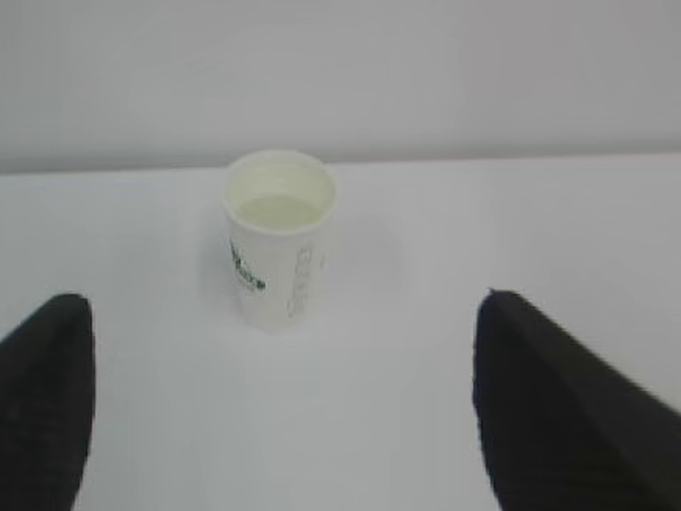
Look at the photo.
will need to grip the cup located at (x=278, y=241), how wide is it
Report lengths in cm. 6.3 centimetres
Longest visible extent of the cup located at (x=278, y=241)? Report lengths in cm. 12.9 centimetres
